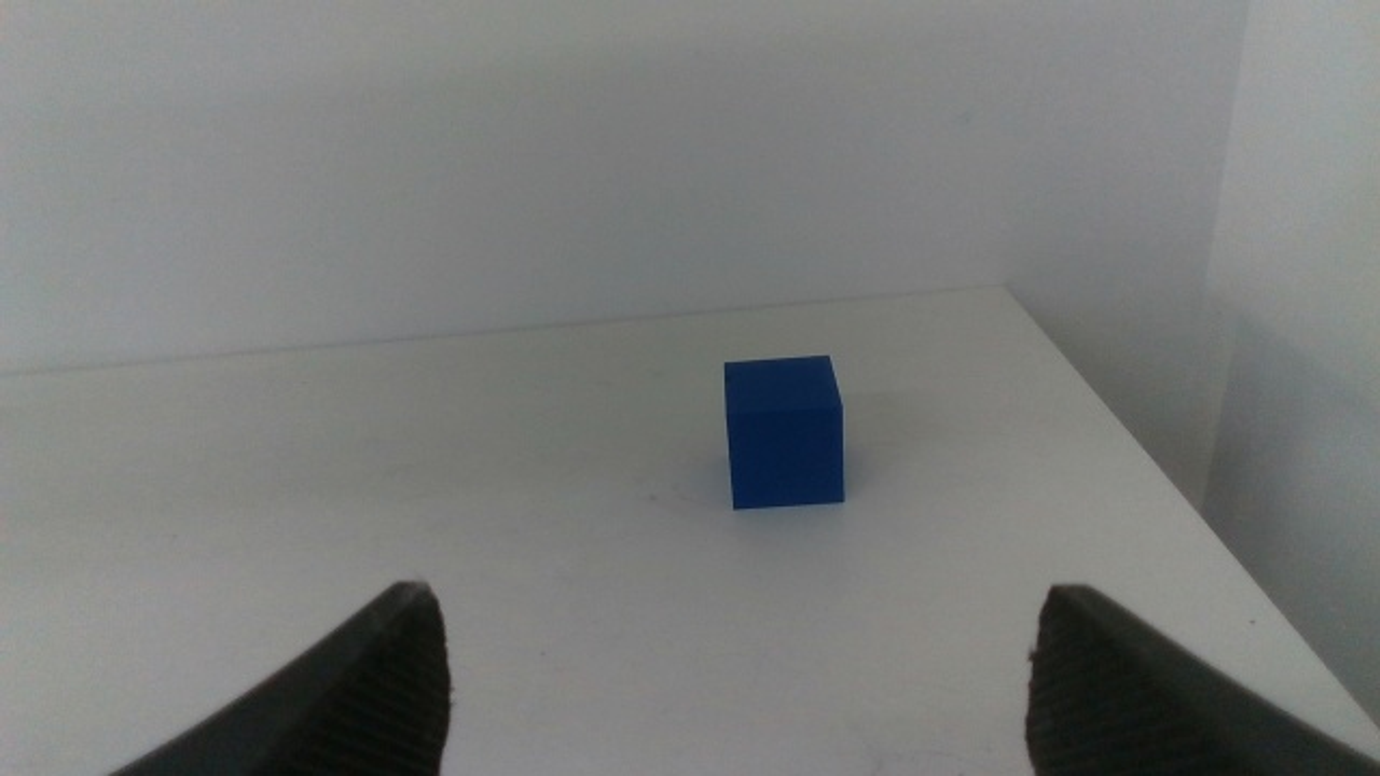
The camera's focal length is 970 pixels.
The true width of the blue cube is 52 millimetres.
Looking through the camera, the blue cube is about 431 millimetres away.
